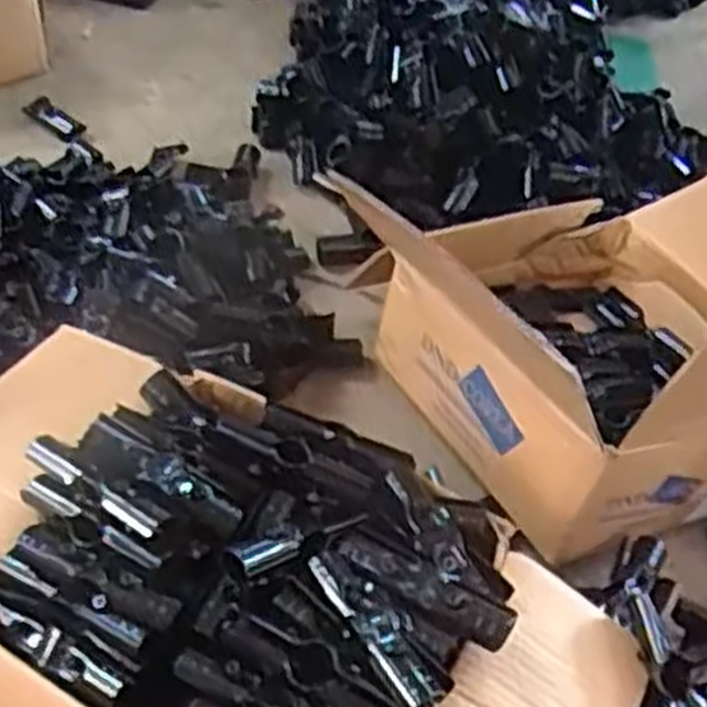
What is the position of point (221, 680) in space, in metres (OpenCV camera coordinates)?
(-0.092, 0.228, 0.687)

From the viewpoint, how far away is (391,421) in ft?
3.480

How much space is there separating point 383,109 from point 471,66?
0.371 ft

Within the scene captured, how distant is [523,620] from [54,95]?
37.51 inches

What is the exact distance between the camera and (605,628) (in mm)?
773

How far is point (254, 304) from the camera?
1056 mm

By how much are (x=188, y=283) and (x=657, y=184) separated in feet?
2.221

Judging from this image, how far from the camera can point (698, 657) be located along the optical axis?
2.484 ft

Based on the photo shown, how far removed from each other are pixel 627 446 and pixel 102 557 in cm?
41.2

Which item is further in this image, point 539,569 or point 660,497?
point 660,497

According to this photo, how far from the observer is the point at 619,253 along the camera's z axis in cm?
112.6

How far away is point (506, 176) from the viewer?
123.8 cm

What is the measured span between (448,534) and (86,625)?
0.273 m

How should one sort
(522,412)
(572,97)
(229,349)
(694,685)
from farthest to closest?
(572,97), (229,349), (522,412), (694,685)

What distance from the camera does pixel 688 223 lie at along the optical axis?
1.108 m

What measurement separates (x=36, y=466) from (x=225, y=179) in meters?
0.563

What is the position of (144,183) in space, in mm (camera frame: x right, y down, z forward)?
(-244, -196, 1184)

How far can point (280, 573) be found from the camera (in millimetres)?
708

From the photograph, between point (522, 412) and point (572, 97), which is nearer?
point (522, 412)

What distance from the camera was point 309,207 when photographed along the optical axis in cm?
126.1

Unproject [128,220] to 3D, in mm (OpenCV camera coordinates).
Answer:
(-247, -143, 1107)

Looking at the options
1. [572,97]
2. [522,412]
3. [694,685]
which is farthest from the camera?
[572,97]
